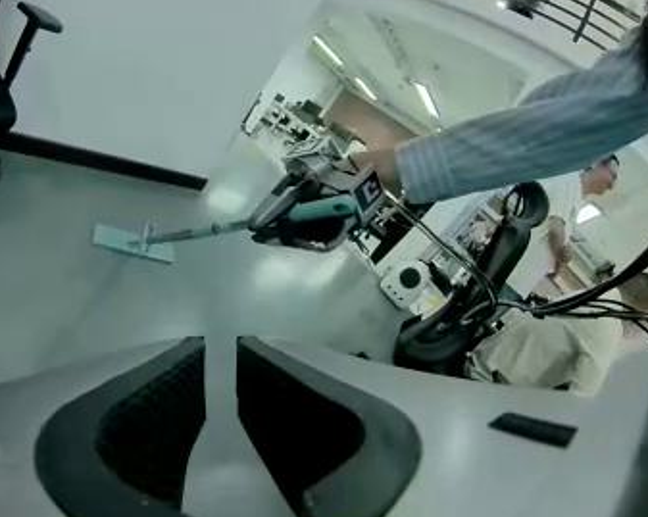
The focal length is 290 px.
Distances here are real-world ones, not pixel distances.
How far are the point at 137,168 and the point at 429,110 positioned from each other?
4695 millimetres

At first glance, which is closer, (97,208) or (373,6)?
(97,208)

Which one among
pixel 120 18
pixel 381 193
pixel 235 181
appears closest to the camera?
pixel 381 193

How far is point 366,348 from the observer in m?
1.880

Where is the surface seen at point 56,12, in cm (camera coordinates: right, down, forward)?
(-88.5, -87.7, 49.4)

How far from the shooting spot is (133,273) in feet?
3.093

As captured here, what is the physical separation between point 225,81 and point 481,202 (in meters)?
2.251

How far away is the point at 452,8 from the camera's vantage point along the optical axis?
7.920 ft

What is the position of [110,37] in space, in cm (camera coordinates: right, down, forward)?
(-78.0, -87.2, 71.2)

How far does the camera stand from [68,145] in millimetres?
915

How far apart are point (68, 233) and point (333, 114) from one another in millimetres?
5518

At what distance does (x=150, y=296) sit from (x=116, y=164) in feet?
2.639

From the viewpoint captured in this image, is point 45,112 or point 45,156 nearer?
point 45,112

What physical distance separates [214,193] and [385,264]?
1714 millimetres

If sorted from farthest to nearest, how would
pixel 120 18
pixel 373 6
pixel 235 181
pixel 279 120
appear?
1. pixel 279 120
2. pixel 373 6
3. pixel 235 181
4. pixel 120 18

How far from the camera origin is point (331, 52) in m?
4.320

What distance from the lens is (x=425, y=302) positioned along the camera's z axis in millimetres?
2852

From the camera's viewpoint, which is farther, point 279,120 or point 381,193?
point 279,120

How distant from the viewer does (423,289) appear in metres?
2.661

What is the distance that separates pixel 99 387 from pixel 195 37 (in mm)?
1441

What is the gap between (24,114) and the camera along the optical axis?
663 mm

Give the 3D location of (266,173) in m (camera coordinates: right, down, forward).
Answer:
(-0.621, -0.955, 3.183)

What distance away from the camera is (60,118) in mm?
800
